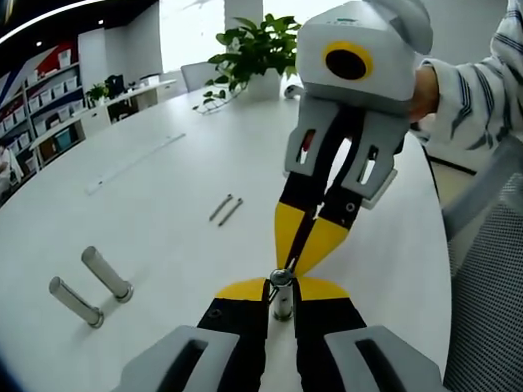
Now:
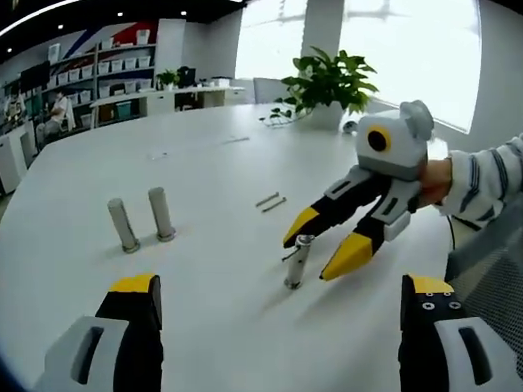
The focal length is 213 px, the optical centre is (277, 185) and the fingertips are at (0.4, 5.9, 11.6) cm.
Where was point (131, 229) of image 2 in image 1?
[85, 302]
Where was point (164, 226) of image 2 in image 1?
[115, 286]
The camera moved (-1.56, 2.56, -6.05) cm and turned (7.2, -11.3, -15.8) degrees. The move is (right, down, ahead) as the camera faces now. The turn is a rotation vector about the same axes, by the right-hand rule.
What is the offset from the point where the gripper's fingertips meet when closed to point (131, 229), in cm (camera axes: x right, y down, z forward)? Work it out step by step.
Same point in image 1: (85, 302)
Lens distortion: too large to triangulate
Depth by eye ~ 20.1 cm
Right of the camera ~ -16.9 cm
Down from the camera ~ 5.1 cm
From the fingertips = (right, down, depth) - fingertips = (-16.9, 5.1, 20.1) - (0.4, 5.9, 11.6) = (-17.3, -0.8, 8.5) cm
Is that point where the fingertips would close? no
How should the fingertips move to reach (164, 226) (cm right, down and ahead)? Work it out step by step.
Same point in image 1: (115, 286)
Lens distortion: too large to triangulate
Depth by eye ~ 22.2 cm
Right of the camera ~ -13.3 cm
Down from the camera ~ 4.8 cm
From the fingertips = (right, down, depth) - fingertips = (-13.3, 4.8, 22.2) - (0.4, 5.9, 11.6) = (-13.7, -1.1, 10.6) cm
Is that point where the fingertips would close? no
